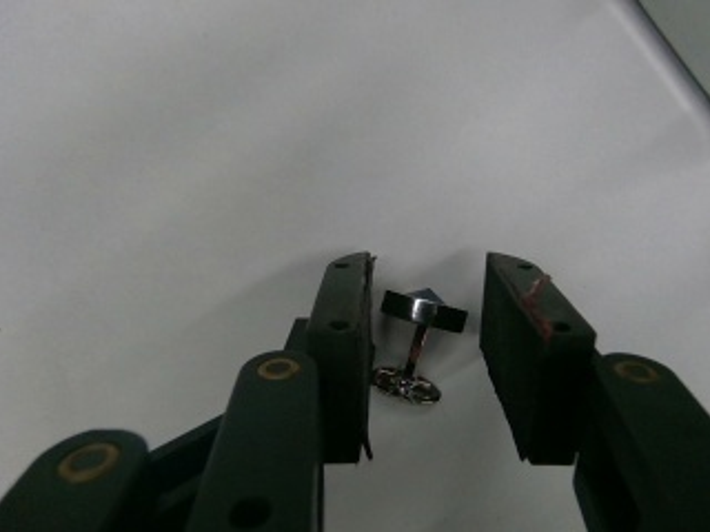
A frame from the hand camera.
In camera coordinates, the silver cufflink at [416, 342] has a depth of 10.8 cm.
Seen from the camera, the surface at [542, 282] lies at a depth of 8.0 cm.
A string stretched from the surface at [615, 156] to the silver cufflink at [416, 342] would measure 6.3 cm.
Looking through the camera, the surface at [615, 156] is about 10.7 cm away.
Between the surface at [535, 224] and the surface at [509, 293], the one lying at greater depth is the surface at [535, 224].
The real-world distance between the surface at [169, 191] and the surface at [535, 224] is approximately 8.4 cm.
